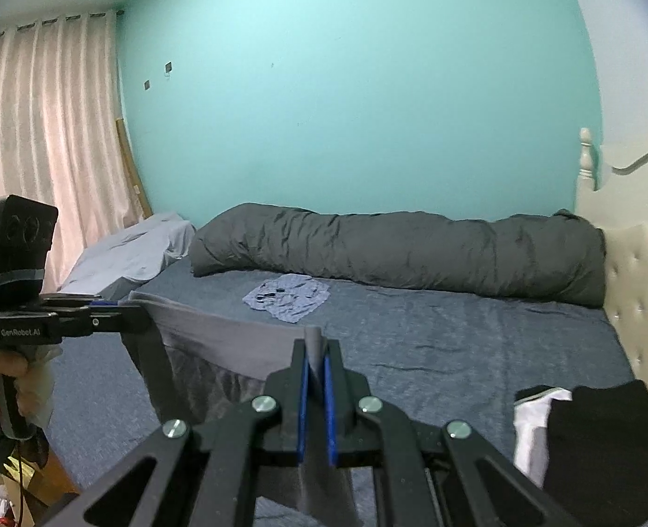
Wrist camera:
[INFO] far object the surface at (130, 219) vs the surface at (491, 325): The surface at (130, 219)
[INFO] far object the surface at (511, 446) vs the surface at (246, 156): The surface at (246, 156)
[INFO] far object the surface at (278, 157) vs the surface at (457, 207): The surface at (278, 157)
